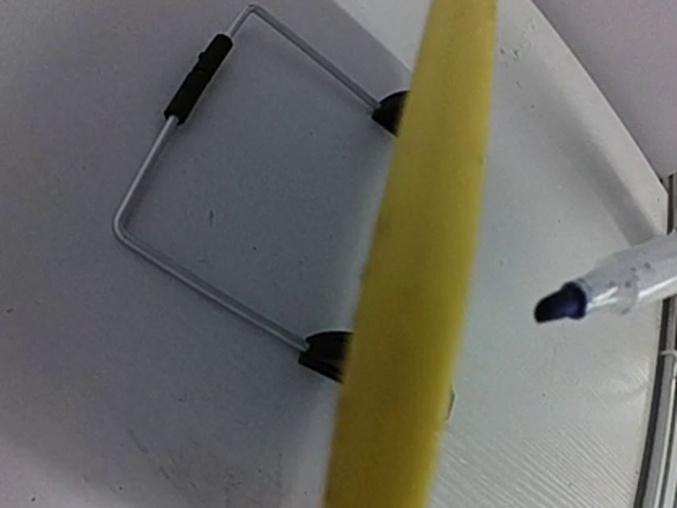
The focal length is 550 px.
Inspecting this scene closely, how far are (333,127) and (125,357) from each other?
17.2 cm

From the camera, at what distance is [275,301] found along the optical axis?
0.814ft

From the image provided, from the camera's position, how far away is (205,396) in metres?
0.21

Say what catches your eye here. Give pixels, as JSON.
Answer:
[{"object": "wire stand", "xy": [215, 190]}]

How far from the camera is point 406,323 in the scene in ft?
0.13

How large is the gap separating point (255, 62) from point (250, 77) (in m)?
0.01

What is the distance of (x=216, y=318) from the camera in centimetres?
22.8

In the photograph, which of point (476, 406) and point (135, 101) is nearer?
point (135, 101)

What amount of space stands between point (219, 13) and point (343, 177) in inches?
4.55

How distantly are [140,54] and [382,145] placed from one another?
0.15 m

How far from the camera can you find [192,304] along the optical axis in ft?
0.73

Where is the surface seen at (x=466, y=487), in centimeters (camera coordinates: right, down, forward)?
(6.8, 12.5, 27.3)

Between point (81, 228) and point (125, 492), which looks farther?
point (81, 228)

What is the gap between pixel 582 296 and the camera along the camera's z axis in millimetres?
64

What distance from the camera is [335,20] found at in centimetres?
33.8

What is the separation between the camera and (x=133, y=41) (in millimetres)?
246

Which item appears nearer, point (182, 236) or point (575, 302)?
point (575, 302)

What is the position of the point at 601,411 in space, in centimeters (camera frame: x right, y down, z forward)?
(19.7, 11.9, 37.3)
